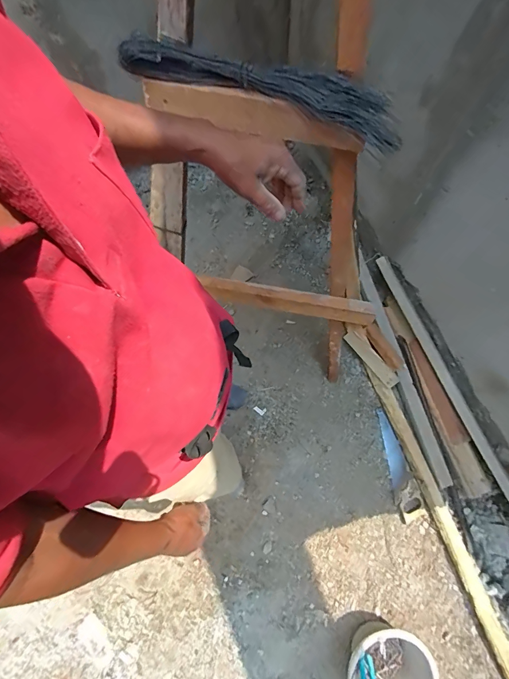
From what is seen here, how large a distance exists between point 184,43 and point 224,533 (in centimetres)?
138.8

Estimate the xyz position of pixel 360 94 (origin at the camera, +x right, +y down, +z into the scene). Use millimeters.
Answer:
(163, -377, 524)

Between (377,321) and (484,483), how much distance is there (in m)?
0.71

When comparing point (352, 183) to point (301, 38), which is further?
point (301, 38)

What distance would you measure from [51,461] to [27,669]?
161.5 centimetres

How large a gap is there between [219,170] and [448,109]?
806mm

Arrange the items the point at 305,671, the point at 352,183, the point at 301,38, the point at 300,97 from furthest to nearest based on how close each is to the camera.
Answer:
the point at 301,38, the point at 305,671, the point at 352,183, the point at 300,97

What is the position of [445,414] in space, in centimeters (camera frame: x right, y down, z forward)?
(72.4, 28.6, 129.0)

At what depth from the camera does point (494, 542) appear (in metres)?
1.29

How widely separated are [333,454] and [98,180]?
1.27 meters

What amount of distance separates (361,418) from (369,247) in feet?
2.41

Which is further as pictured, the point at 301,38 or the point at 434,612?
the point at 301,38

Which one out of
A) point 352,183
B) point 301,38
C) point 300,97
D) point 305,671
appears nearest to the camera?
point 300,97

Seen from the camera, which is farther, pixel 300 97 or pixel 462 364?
pixel 462 364

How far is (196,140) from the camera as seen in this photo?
41.2 cm

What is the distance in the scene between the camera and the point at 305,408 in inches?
53.17

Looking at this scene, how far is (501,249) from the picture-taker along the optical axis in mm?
870

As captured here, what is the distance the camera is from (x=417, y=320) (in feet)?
4.41

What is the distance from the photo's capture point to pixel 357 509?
1.28m

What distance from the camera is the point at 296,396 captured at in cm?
136.6

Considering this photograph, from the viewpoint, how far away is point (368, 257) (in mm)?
1468

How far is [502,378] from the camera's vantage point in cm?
104.2

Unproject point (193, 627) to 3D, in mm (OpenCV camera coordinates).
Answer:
(-216, 1021, 1204)
